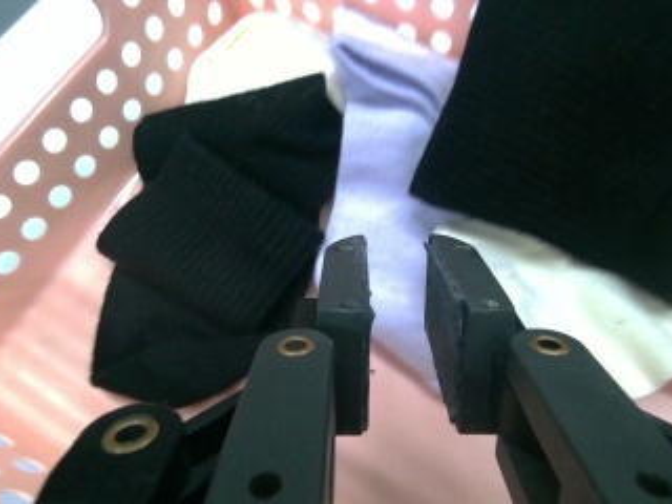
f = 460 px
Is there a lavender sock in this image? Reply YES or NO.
YES
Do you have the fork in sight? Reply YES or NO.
NO
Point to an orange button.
This photo doesn't show any orange button.
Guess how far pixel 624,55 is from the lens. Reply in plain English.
Its depth is about 11.6 centimetres.
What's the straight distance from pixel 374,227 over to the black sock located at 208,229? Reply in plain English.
About 5.8 centimetres, straight-line.
